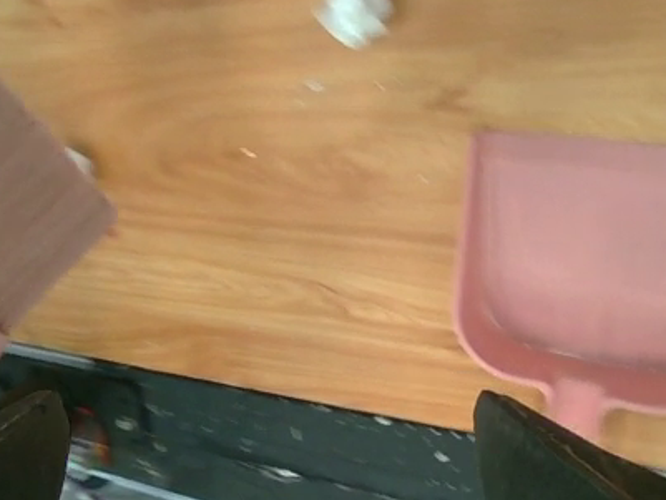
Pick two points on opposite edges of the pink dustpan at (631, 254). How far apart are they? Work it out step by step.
Physical size ≈ 12.7 cm
Opposite edges: (619, 405), (641, 145)
Size in pixels = √((641 - 619)² + (405 - 145)²) = 261 px
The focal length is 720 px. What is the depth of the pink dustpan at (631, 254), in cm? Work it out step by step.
Depth = focal length × physical size / size in pixels = 720 × 12.7 / 261 = 35.0 cm
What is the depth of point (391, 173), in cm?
39.4
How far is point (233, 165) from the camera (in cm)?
44.1
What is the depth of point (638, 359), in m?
0.37
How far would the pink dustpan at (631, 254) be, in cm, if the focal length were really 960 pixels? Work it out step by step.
Depth = focal length × physical size / size in pixels = 960 × 12.7 / 261 = 46.7 cm
